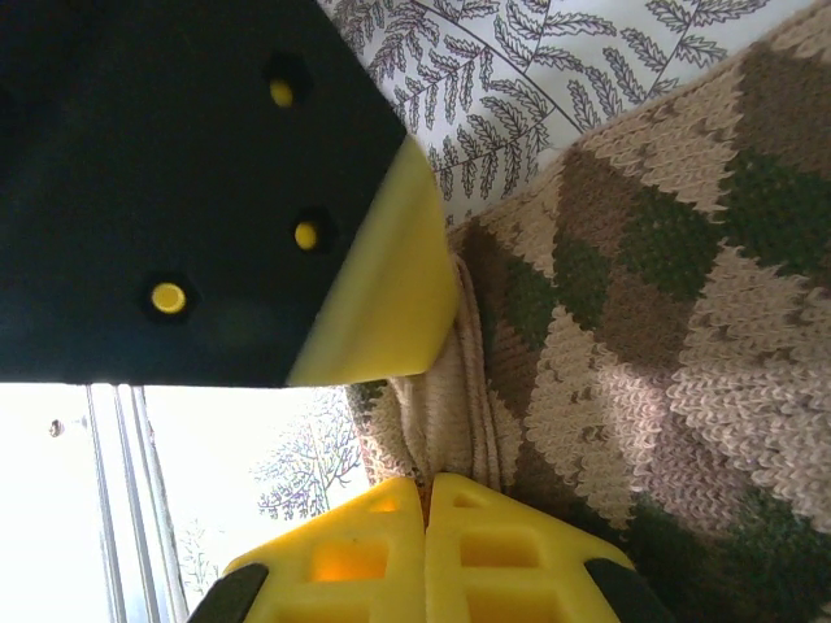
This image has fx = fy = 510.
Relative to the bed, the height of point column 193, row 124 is 6.7cm.
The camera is 9.0cm above the bed.
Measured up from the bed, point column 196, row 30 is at 6.8cm.
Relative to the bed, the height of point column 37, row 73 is 7.9cm.
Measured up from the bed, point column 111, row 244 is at 7.2cm.
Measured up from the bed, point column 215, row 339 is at 6.3cm.
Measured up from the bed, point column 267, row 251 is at 5.9cm.
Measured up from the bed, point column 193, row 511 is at 0.0cm.
